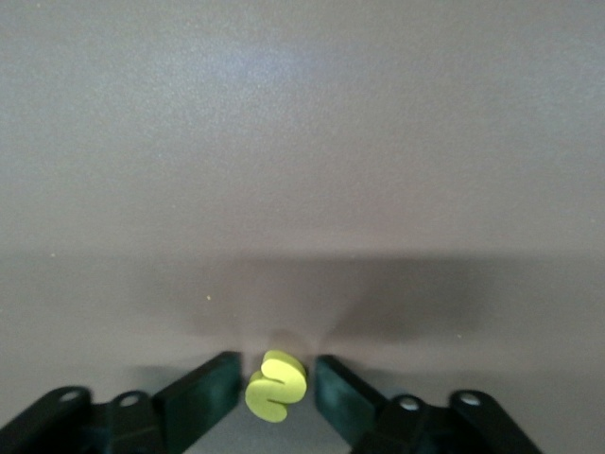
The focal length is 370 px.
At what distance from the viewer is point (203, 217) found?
0.141 meters

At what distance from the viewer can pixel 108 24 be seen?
0.441ft

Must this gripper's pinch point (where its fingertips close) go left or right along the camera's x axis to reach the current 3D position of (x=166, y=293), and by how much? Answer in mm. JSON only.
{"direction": "left", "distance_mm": 44}

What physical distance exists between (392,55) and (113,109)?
106 millimetres

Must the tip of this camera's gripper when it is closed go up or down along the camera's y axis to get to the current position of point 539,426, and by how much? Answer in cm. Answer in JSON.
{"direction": "down", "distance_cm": 1.9}

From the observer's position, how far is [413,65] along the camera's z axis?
0.131 metres

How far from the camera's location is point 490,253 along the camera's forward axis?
0.451 feet

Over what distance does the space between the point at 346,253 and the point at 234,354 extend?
0.061 metres

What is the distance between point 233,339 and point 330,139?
0.087 meters

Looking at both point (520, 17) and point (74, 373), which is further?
point (74, 373)

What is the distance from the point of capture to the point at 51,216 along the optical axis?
0.144m

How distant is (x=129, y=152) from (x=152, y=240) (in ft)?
0.114

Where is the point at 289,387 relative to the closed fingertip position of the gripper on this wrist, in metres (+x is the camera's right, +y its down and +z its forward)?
(0.005, 0.001, -0.025)

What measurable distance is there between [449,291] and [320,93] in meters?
0.089

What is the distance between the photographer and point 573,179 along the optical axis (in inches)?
5.23

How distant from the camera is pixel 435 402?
0.477ft

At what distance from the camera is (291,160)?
13.7 cm

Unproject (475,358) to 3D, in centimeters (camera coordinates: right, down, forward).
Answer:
(6.7, 5.1, 14.2)

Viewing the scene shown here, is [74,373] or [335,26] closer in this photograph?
[335,26]

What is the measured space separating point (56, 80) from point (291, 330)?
0.432ft

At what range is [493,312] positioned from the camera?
0.140 m

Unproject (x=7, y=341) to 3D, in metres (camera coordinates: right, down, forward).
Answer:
(-0.124, 0.047, 0.151)

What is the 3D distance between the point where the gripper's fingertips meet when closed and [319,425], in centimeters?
3.1

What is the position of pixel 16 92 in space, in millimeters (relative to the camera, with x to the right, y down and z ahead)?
(-110, -52, 139)
